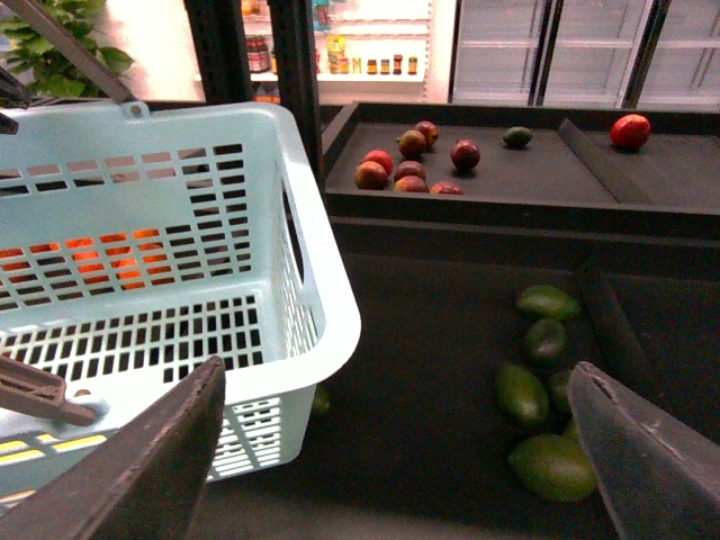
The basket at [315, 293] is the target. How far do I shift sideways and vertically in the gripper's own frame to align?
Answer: 3 cm to the left; 6 cm down.
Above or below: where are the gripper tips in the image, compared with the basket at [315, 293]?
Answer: Below.
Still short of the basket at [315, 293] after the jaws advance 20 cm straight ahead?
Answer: No.
